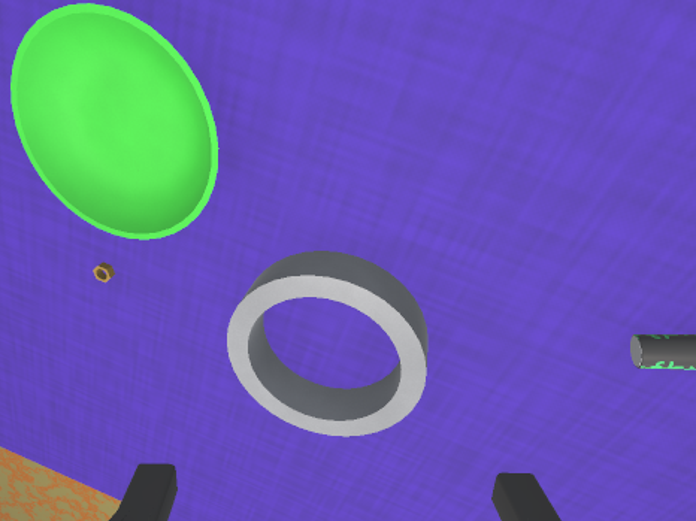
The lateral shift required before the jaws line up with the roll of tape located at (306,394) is 6 mm left.
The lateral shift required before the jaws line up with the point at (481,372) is 81 mm right.
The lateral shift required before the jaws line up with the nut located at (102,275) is 123 mm left.
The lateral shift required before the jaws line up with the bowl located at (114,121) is 96 mm left.
